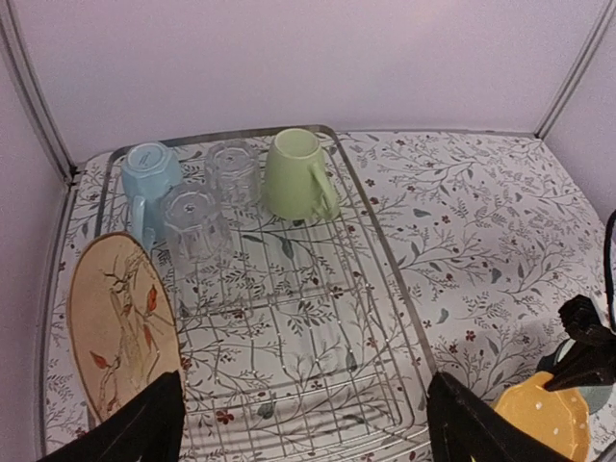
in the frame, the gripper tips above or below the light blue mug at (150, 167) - Below
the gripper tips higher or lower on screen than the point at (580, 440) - Higher
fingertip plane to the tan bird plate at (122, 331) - 12 centimetres
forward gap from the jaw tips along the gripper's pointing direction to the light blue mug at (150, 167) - 26 centimetres
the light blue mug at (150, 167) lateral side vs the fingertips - Left
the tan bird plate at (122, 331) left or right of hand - Left
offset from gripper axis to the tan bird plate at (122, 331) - Left: 16 centimetres, down: 10 centimetres
